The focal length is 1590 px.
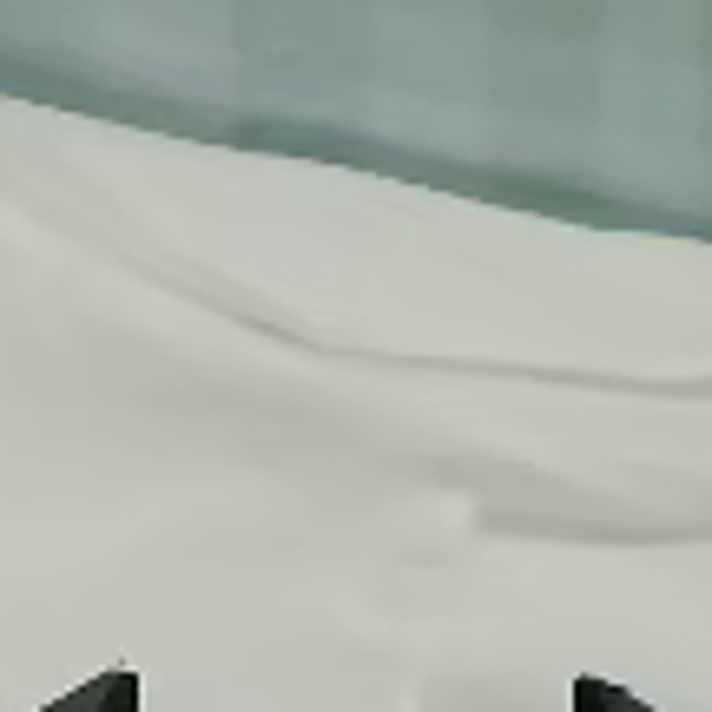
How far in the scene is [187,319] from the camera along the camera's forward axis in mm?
392

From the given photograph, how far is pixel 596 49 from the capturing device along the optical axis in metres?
0.463

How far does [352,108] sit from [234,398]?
0.278ft

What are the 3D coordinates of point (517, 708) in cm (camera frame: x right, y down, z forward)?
(4.4, 9.7, 42.8)

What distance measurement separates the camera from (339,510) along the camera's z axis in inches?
16.02

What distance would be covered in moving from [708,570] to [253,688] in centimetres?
15.0

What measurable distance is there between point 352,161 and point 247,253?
4.1 cm

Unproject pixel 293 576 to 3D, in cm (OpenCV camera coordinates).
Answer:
(-1.6, 5.6, 39.9)

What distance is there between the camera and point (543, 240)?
0.446 metres

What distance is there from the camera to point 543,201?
0.448 metres

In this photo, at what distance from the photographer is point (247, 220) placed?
15.85 inches

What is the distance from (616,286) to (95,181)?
0.156m

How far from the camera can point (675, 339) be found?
0.465 m

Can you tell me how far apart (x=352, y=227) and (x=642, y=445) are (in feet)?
0.359

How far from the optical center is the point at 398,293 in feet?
1.383

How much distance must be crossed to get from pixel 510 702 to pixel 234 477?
0.338 ft

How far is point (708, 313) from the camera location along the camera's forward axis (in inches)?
18.56

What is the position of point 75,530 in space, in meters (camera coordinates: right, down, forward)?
(-0.066, 0.041, 0.373)
